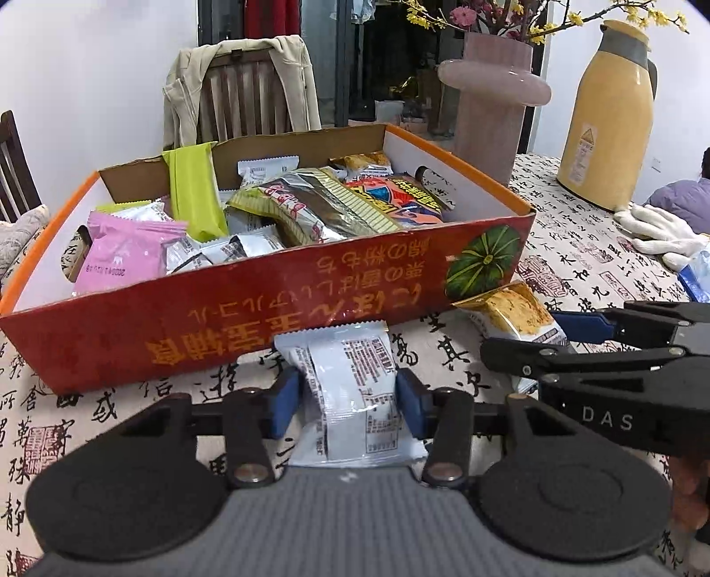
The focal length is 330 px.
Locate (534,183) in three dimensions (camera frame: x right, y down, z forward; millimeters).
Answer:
(278, -167, 425)

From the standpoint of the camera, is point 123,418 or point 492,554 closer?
point 492,554

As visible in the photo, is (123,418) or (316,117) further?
(316,117)

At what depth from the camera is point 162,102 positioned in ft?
3.89

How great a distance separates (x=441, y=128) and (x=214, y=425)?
3.69 meters

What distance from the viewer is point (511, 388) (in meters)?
0.17

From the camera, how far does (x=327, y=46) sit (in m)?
1.54

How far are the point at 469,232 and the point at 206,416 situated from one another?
150mm

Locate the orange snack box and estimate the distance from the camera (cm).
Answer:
[265, 320], 15.8 cm

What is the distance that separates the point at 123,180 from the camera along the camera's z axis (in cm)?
26.5

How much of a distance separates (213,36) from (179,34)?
0.17 meters

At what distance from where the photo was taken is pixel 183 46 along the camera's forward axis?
1078mm

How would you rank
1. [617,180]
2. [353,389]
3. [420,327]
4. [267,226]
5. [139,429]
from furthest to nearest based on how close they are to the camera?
1. [617,180]
2. [267,226]
3. [420,327]
4. [353,389]
5. [139,429]

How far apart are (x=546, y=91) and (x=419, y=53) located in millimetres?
3567

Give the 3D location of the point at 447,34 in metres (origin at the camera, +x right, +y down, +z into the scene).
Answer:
(1.041, -2.780, 2.638)

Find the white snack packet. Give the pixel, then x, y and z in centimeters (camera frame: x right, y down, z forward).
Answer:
(350, 394), at (0.0, 4.2, 13.6)

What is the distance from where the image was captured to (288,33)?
2.917 ft

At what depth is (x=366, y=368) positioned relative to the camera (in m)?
0.15

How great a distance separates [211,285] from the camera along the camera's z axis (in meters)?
0.13
